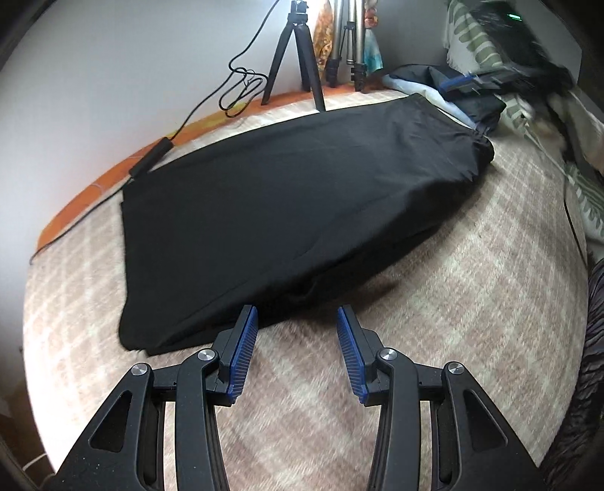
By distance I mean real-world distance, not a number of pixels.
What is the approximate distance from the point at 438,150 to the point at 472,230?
10.7cm

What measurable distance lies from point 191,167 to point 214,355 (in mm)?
201

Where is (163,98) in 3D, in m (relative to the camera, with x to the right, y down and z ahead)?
(-0.196, -0.223, 0.242)

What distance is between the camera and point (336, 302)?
5.39 inches

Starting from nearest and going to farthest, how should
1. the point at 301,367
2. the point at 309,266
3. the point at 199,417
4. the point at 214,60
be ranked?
the point at 199,417, the point at 301,367, the point at 309,266, the point at 214,60

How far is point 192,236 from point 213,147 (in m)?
0.127

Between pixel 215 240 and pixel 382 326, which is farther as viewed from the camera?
pixel 215 240

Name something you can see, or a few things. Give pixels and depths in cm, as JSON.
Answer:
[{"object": "pants", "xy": [295, 196], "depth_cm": 18.1}, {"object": "bed", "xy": [471, 295], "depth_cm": 13.5}]

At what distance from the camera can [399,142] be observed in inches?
8.87

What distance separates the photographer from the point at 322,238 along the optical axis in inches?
5.97

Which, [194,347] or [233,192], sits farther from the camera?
[233,192]

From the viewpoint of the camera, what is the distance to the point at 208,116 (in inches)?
12.13

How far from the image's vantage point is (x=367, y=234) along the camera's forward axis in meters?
0.145

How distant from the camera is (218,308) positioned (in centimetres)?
12.6

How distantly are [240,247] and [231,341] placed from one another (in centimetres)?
8.1

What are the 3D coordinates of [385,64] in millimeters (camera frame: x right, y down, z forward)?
(222, -481, 423)

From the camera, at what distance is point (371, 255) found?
6.07 inches

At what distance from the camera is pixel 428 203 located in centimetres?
16.0
